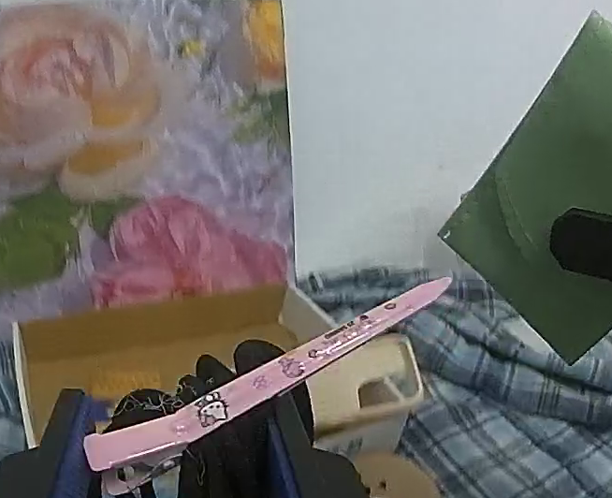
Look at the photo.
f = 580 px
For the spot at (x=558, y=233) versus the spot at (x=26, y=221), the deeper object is the spot at (x=26, y=221).
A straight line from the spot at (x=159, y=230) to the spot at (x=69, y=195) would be eight centimetres long.
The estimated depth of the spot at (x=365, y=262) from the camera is sixty-eight centimetres.
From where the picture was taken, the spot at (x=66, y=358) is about forty-two centimetres away.
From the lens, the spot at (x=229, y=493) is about eleven centimetres away.
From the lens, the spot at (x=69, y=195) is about forty-four centimetres away.
